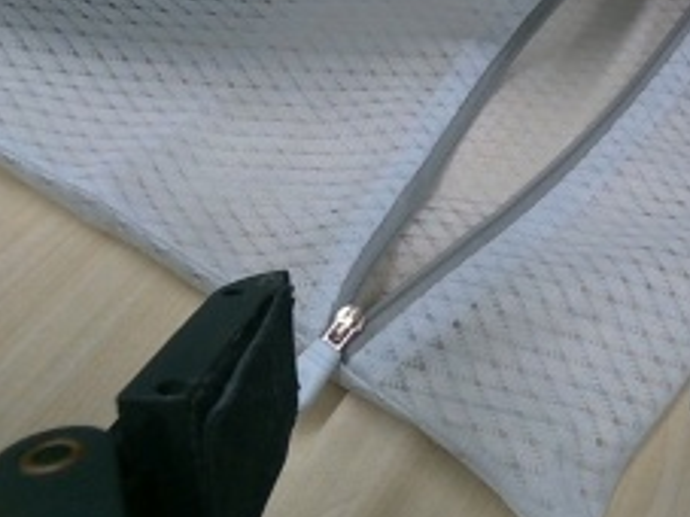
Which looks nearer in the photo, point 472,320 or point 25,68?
point 472,320

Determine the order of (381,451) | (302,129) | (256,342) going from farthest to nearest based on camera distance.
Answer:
(302,129)
(381,451)
(256,342)

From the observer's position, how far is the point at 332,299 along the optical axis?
0.590ft

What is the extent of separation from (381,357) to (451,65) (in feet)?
0.348

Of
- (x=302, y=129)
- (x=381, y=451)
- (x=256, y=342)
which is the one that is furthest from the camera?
(x=302, y=129)

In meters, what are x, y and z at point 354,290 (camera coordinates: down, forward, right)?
(0.009, 0.181, 0.003)

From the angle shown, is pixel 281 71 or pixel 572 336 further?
pixel 281 71

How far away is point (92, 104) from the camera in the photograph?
0.708 ft

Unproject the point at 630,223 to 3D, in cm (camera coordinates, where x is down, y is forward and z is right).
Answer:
(-1.0, 18.6, 8.4)

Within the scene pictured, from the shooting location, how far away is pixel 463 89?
0.215 metres

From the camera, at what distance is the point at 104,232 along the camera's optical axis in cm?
20.1

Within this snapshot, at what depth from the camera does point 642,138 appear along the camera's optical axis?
0.201m

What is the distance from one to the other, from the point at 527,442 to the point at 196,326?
100mm

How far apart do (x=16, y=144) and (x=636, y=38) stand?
20.3 centimetres

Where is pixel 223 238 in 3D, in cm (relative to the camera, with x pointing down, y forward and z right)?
(-0.5, 19.3, -3.3)

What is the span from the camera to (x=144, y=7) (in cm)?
23.2

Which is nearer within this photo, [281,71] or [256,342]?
[256,342]

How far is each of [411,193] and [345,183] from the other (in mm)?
20

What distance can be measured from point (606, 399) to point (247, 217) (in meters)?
0.111

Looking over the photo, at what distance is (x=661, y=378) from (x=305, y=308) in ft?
0.316

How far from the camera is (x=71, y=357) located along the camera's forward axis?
0.605ft

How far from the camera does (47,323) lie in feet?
0.620

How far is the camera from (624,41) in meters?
0.221
